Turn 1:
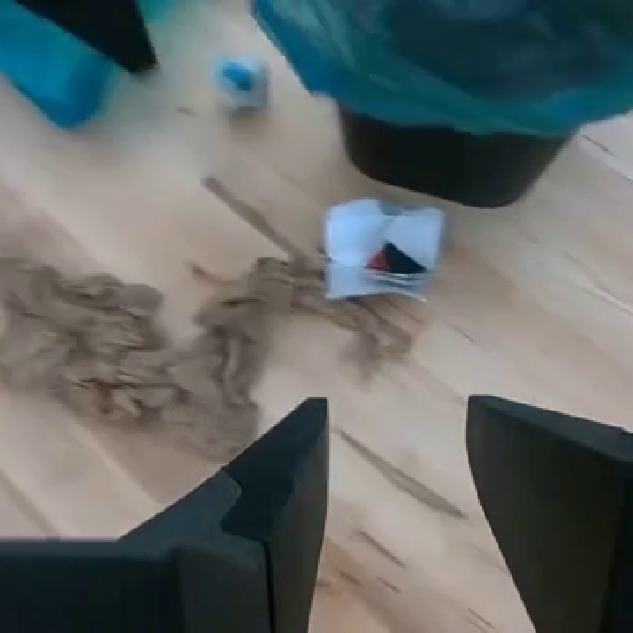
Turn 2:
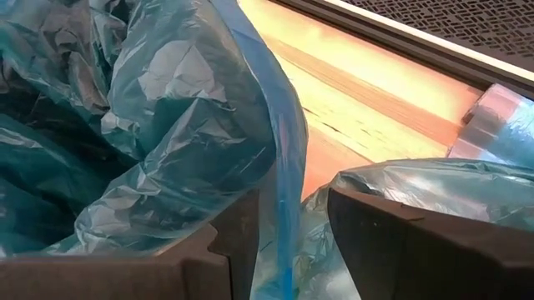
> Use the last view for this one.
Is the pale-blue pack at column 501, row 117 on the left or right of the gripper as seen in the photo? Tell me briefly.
Right.
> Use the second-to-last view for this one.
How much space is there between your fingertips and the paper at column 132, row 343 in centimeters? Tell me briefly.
27.7 cm in a straight line.
